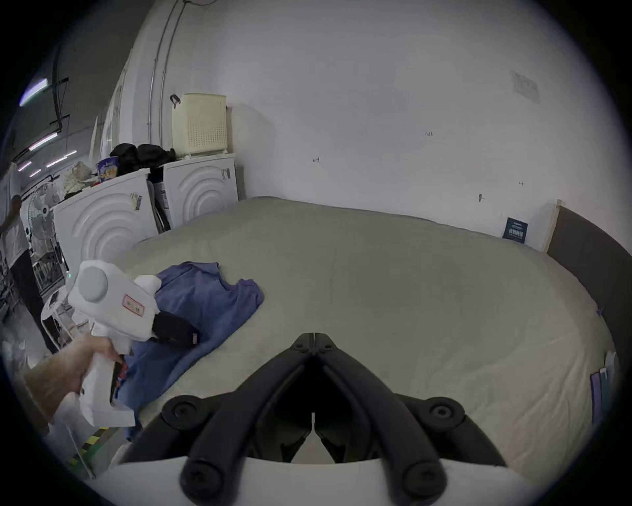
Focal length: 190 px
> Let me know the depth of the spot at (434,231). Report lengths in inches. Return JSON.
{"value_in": 28.0}
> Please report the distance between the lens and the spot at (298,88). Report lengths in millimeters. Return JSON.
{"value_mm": 871}
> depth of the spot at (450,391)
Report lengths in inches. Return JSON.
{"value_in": 6.7}
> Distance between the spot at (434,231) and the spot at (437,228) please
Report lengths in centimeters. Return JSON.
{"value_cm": 5.8}
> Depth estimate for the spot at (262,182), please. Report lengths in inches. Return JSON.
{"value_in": 50.3}
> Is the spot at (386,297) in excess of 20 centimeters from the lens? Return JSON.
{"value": true}
